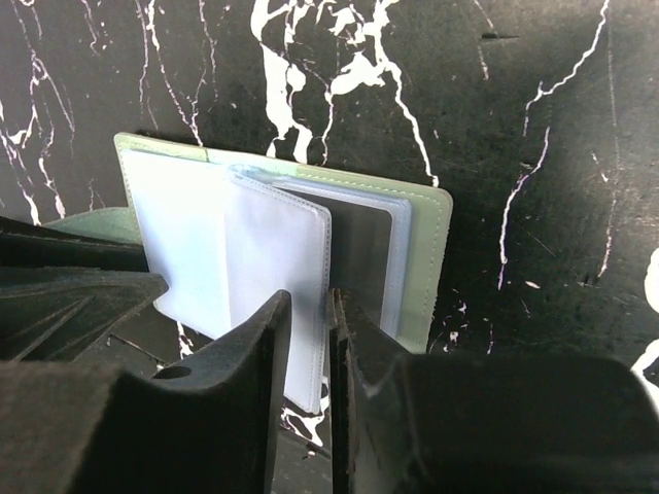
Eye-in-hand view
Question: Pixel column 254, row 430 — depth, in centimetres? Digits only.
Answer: 7.0

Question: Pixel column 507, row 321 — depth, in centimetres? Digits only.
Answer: 14.2

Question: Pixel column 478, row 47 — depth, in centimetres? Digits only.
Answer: 11.3

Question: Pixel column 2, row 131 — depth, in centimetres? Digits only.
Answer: 24.6

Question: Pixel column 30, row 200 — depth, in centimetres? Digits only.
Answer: 26.3

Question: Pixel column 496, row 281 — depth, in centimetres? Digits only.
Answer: 13.8

